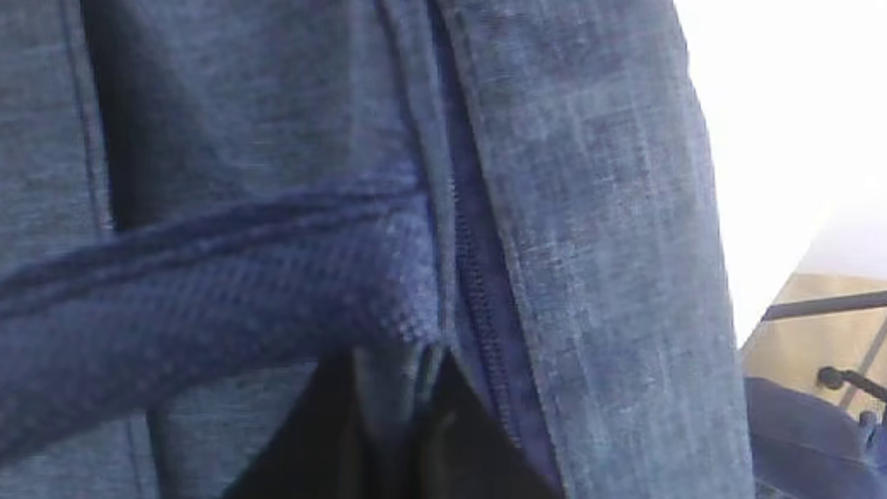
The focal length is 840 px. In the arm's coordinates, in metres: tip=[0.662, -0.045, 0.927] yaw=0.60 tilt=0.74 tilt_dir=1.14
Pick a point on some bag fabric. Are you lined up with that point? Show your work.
Bag fabric: pixel (55, 48)
Spot straight below the gripper: (31, 285)
Error right in the image ~ -0.037 m, after correcting for the viewing angle (in raw pixels, the point is right of the landing spot)
Error up in the image ~ 0.053 m
Image right, in the arm's axes = (cos(yaw), sin(yaw)) = (cos(0.60), sin(0.60)) = (0.825, 0.565)
Image up, in the arm's axes = (-sin(yaw), cos(yaw)) = (-0.565, 0.825)
Move = error right * image right + error up * image up = -0.037 * (0.825, 0.565) + 0.053 * (-0.565, 0.825) = (-0.060, 0.023) m
Goal = tip + move = (0.662, -0.045) + (-0.060, 0.023) = (0.602, -0.022) m
Distance to move = sqrt((-0.060)**2 + 0.023**2) = 0.064 m
Lined up (within 0.02 m)? 0.064 >= 0.02, so no
